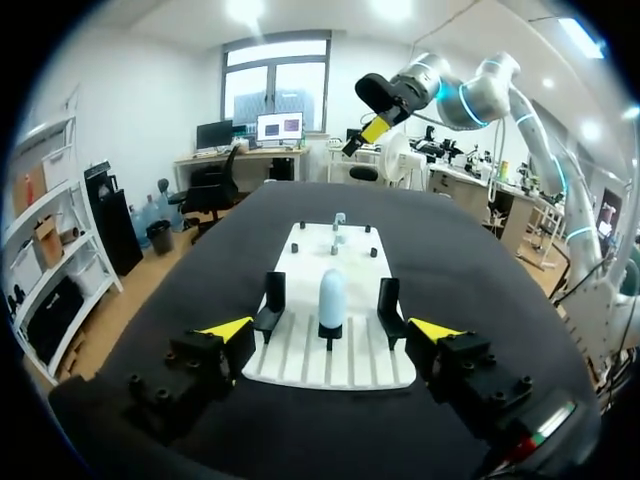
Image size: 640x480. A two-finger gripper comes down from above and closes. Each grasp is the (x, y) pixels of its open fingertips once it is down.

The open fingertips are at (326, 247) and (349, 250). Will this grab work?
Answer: Yes

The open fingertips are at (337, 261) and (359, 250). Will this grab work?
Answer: No

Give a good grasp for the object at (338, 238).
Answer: [[326, 255], [348, 244]]

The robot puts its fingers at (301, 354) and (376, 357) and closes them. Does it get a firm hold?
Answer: No

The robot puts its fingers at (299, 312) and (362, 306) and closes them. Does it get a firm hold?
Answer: Yes

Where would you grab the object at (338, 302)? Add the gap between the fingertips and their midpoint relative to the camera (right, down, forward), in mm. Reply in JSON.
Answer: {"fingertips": [[306, 311], [355, 313]], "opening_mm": 44, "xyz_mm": [2, 61, 182]}

